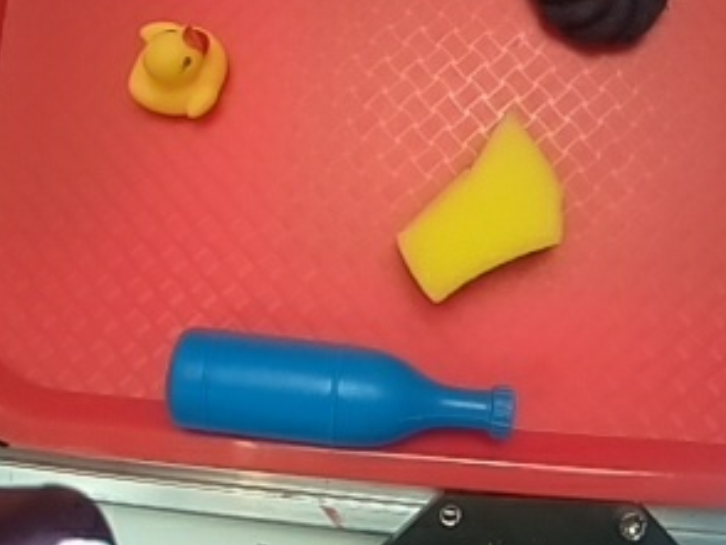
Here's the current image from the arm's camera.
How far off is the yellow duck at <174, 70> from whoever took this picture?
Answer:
Approx. 0.281 meters.
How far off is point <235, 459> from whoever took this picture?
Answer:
Approx. 0.270 meters.
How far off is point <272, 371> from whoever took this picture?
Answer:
Approx. 0.261 meters.
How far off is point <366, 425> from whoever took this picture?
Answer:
Approx. 0.259 meters.
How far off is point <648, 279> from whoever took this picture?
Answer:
Approx. 0.275 meters.
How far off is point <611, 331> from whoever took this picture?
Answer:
Approx. 0.275 meters.
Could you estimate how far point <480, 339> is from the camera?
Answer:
Approx. 0.279 meters.
